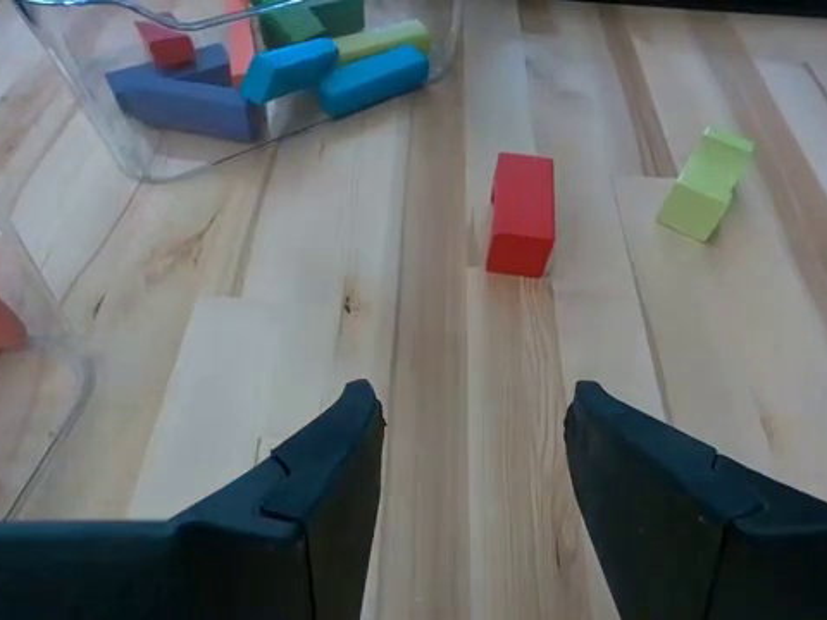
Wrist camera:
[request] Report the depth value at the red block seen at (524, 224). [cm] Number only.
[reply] 26.9
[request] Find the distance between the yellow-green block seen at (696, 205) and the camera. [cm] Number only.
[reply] 29.7
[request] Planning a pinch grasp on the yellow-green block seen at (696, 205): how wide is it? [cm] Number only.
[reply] 2.9
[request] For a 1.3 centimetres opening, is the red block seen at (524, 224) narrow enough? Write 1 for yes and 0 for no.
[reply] 0
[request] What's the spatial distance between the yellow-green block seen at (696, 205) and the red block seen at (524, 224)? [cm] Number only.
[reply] 10.3
